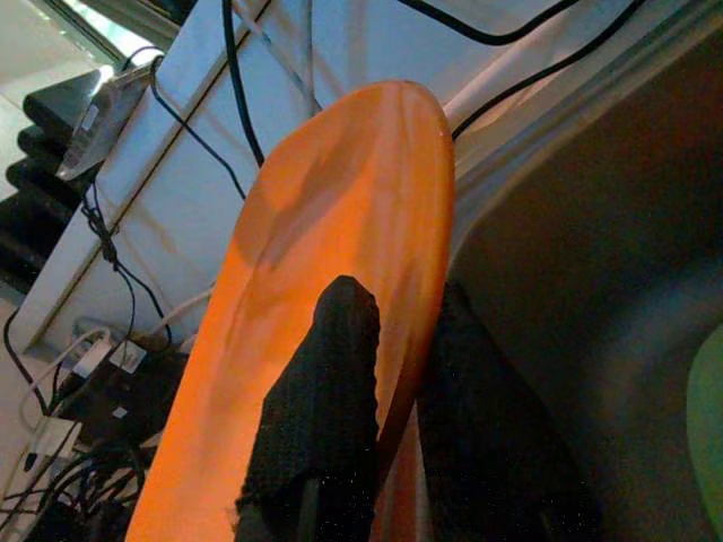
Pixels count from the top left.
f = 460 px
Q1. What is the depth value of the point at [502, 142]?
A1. 34.1 centimetres

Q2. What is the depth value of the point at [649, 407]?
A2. 29.7 centimetres

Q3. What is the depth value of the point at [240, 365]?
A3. 22.9 centimetres

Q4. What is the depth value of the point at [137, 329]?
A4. 63.0 centimetres

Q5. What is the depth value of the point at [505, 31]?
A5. 34.3 centimetres

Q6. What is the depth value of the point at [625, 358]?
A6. 31.7 centimetres

